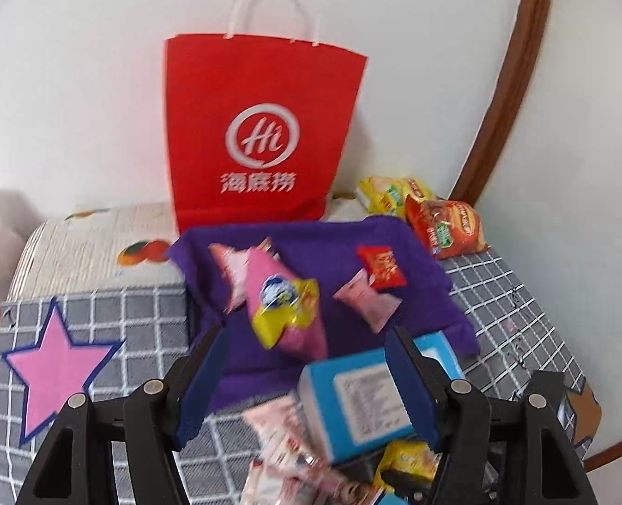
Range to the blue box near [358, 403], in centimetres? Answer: I'd estimate 20.9 centimetres.
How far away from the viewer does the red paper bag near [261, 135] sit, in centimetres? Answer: Its depth is about 30.7 centimetres.
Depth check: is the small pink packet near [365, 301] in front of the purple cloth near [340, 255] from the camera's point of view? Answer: yep
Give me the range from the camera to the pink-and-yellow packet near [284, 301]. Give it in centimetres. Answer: The depth is 26.2 centimetres.
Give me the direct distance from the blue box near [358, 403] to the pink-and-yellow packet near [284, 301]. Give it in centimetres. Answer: About 11.4 centimetres.
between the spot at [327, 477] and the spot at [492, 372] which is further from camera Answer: The spot at [492, 372] is farther.
